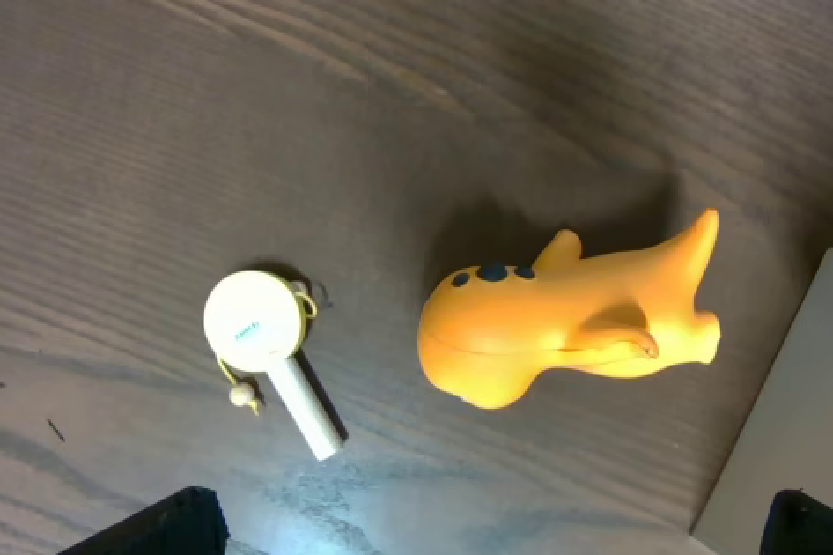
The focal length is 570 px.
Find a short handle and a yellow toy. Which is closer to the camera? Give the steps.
Short handle: at (310, 416), depth ≈ 28.6 cm
Yellow toy: at (596, 316), depth ≈ 24.8 cm
Comparison: 24.8 < 28.6
Answer: yellow toy
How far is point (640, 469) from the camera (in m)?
0.314
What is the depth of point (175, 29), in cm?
30.0
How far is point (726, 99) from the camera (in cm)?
33.1
